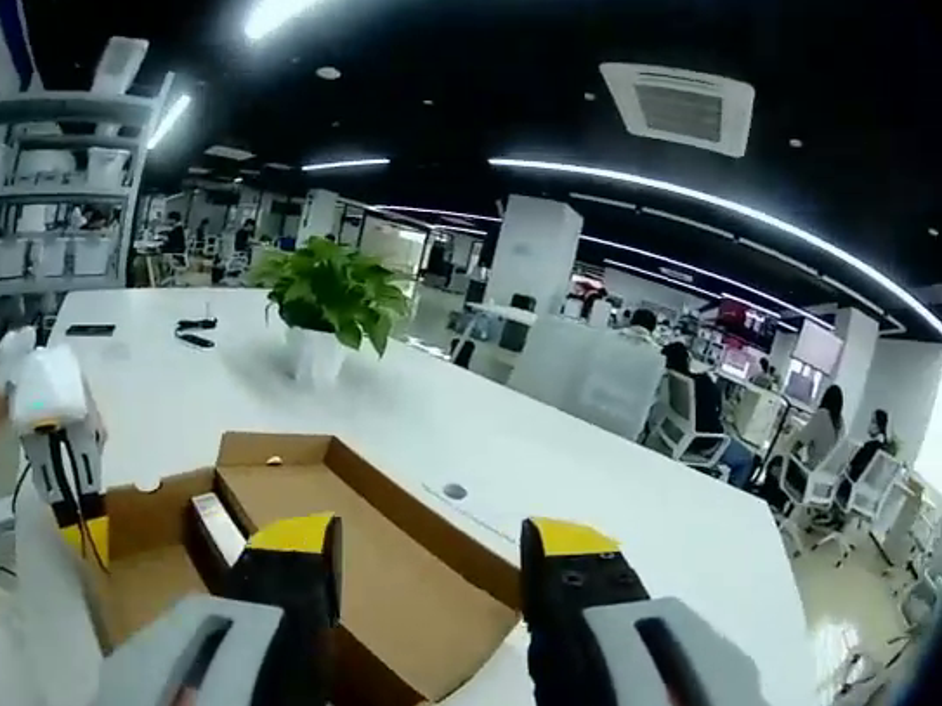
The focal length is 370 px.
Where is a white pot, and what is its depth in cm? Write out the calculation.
Position in the image: (314, 354)
Edge pixels: (287, 353), (342, 362)
Span in pixels = √((342 - 287)² + (362 - 353)²) = 56 px
Real span ≈ 12.7 cm
Distance = focal length × real span / span in pixels = 370 × 12.7 / 56 = 83.9 cm
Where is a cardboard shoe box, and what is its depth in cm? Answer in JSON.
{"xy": [431, 601], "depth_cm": 25.3}
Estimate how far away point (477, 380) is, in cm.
111.1
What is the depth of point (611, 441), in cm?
84.8
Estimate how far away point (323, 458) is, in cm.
42.8
